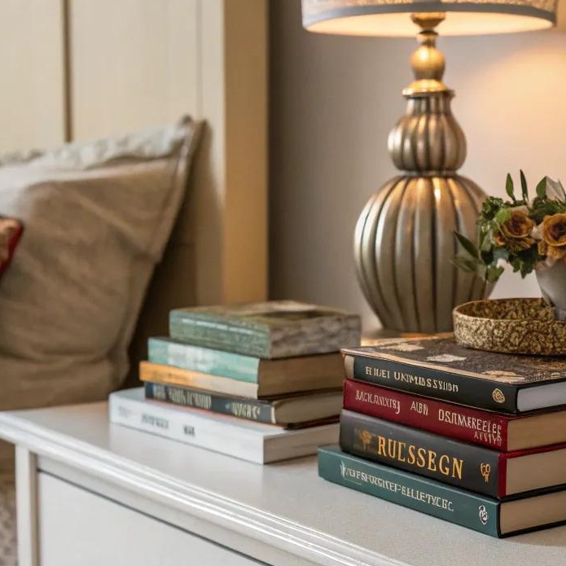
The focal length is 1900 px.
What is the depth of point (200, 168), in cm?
227.6
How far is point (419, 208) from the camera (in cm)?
183.4
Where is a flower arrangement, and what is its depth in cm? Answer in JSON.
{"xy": [554, 234], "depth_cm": 149.6}
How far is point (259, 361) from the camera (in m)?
1.69
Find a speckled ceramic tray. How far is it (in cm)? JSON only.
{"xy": [551, 332], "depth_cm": 150.1}
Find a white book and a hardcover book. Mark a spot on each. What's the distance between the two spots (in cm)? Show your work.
White book: pixel (217, 430), depth ≈ 170.7 cm
Hardcover book: pixel (525, 507), depth ≈ 141.9 cm
Difference in the image plane ≈ 25.3 cm
Depth difference = 170.7 - 141.9 = 28.8 cm
Distance = sqrt(difference in the image plane^2 + depth difference^2) = sqrt(25.3^2 + 28.8^2) = 38.3 cm
